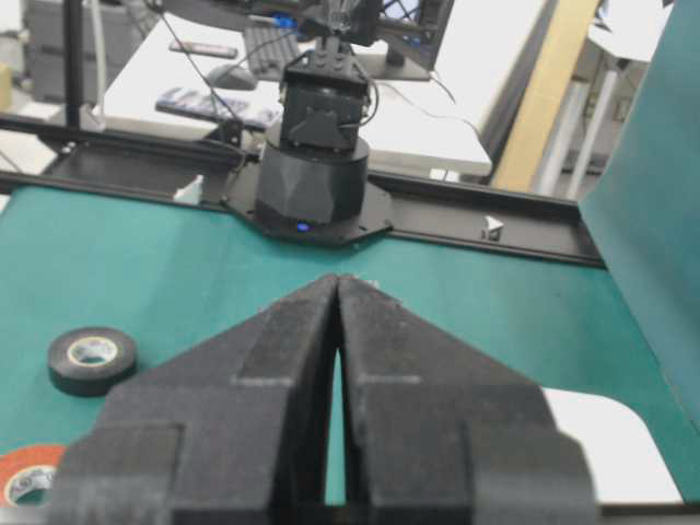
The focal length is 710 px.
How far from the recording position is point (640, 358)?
2.268 ft

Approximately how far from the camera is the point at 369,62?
155.5cm

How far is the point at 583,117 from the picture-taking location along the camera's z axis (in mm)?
2630

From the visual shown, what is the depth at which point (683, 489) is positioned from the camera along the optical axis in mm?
547

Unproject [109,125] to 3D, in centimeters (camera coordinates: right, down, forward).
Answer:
(-36.3, -22.5, 109.7)

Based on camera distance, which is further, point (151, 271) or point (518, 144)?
point (518, 144)

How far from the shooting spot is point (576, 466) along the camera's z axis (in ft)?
0.253

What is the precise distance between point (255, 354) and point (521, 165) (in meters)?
2.488

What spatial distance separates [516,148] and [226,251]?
1.900 meters

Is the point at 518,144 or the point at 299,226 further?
the point at 518,144

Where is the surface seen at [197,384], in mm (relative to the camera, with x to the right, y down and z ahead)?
(-19, 14, 90)

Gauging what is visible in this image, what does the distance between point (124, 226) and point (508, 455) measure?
70.8 cm

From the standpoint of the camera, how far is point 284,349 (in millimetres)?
105

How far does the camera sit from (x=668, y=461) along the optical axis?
570 mm

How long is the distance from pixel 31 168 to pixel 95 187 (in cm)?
18.8

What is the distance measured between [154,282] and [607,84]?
209.1 centimetres

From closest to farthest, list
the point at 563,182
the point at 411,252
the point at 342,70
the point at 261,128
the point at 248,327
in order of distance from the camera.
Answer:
1. the point at 248,327
2. the point at 342,70
3. the point at 411,252
4. the point at 261,128
5. the point at 563,182

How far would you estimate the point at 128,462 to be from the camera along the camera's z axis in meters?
0.078

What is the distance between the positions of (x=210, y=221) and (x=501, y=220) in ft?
1.208

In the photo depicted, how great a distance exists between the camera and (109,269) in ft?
2.190

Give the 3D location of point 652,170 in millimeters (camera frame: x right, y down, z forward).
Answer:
(328, -108, 759)

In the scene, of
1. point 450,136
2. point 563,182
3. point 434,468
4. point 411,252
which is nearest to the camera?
point 434,468

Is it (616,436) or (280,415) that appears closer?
(280,415)
